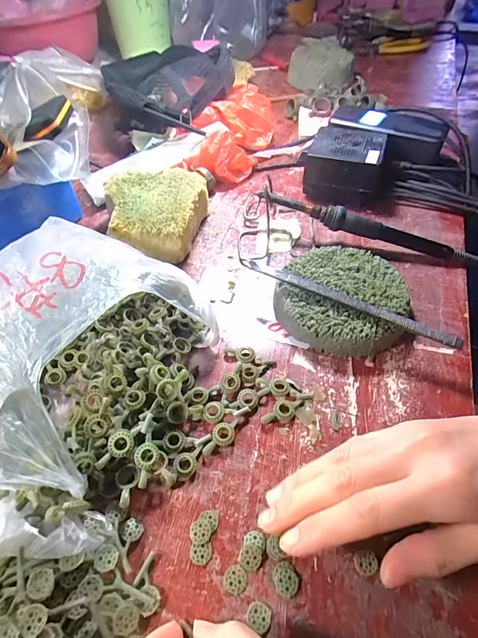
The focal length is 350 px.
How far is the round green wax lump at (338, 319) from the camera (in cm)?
28.8
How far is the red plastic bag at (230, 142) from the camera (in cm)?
44.1
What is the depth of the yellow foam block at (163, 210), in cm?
35.2
